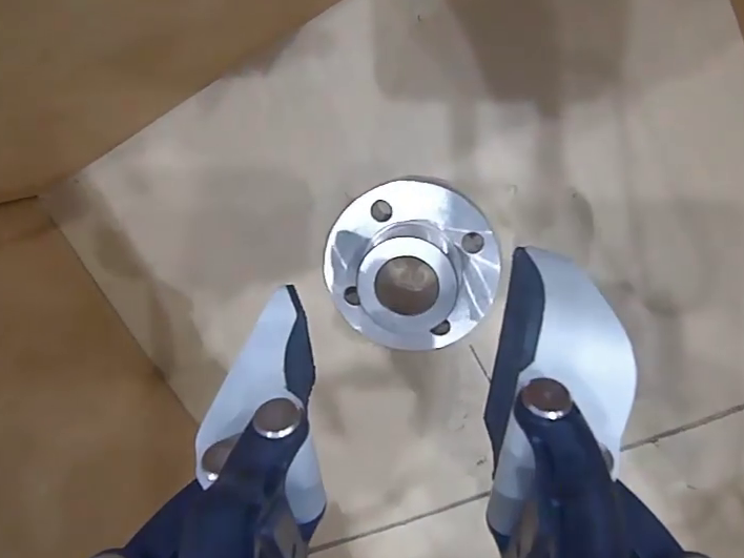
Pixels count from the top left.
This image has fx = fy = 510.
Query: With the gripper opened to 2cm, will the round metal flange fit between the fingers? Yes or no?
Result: No
